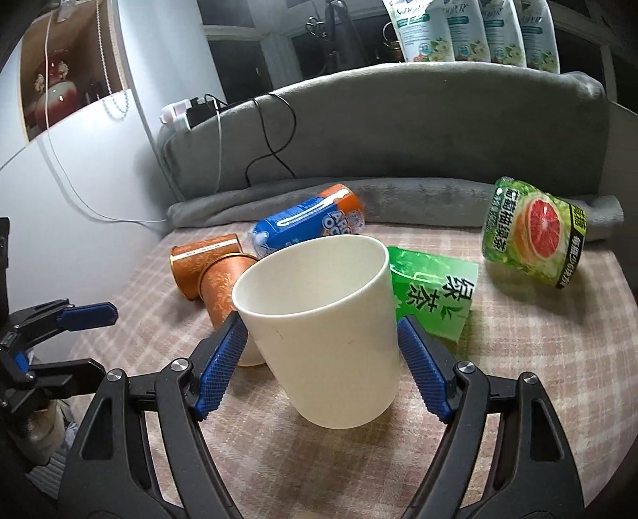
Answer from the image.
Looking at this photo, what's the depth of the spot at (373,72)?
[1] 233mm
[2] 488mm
1
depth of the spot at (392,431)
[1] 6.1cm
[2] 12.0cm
2
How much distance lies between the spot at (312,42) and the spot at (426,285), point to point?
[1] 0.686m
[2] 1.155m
2
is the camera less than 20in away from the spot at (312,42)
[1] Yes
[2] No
2
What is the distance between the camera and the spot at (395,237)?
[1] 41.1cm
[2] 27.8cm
2
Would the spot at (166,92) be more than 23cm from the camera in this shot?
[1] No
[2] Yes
2
